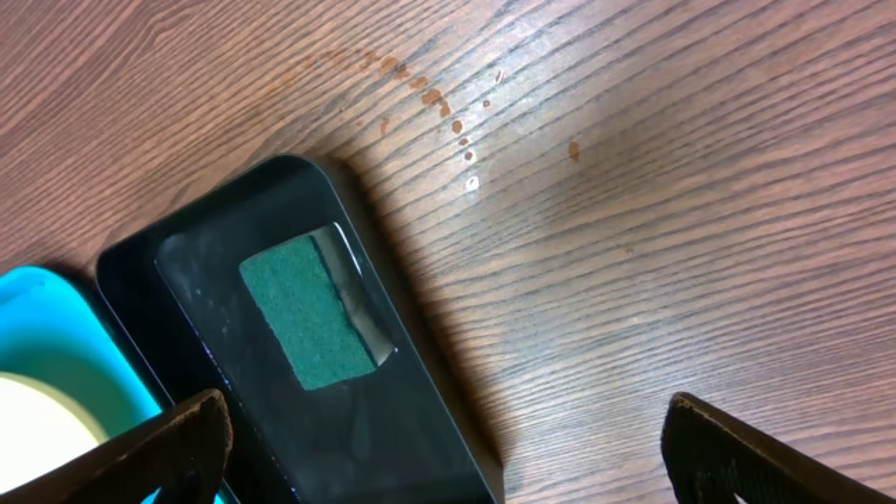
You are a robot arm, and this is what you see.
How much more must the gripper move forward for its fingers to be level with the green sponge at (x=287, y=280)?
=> Estimated 16.0 cm.
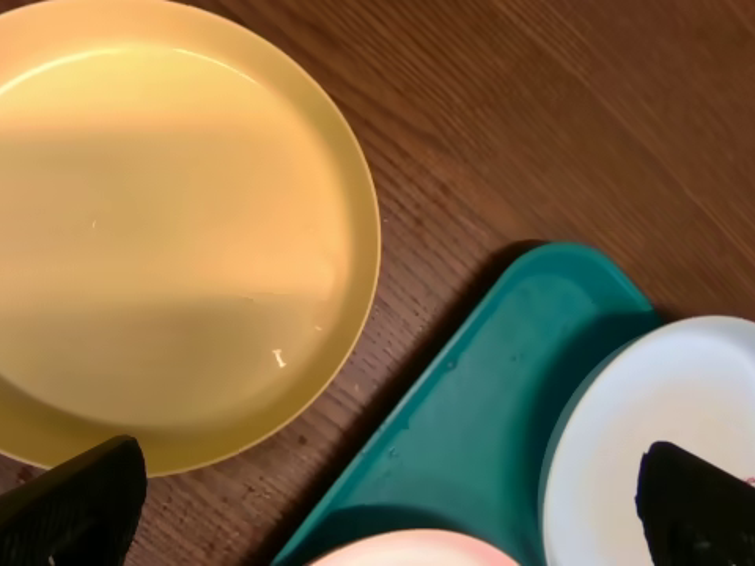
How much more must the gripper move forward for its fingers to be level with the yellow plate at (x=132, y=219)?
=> Estimated 13.0 cm.
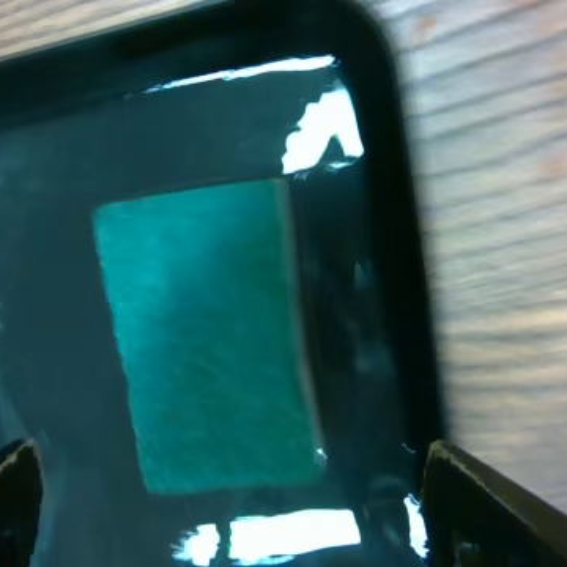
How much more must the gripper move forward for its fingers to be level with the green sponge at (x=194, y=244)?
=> Estimated 6.5 cm.
